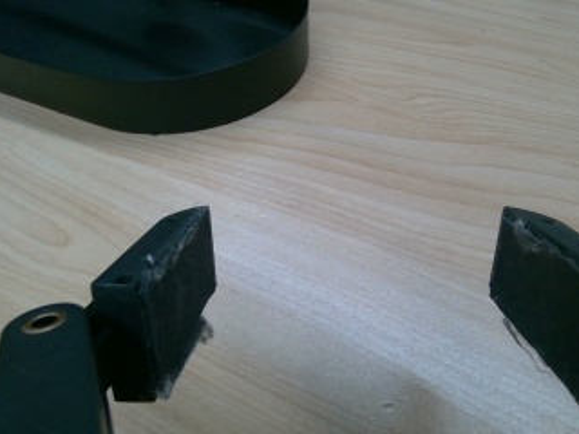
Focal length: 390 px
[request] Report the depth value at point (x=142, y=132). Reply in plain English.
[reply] That's 20.1 cm.
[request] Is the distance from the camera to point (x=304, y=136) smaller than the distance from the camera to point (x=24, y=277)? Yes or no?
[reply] no
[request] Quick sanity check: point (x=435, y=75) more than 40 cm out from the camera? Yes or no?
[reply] no
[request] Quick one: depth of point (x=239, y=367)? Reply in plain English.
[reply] Roughly 12.7 cm.
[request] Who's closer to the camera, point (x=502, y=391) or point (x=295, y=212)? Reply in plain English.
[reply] It's point (x=502, y=391).
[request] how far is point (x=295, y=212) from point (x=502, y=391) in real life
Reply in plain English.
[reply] Around 9.8 cm.
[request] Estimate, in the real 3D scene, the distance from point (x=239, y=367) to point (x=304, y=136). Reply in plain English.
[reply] 11.4 cm
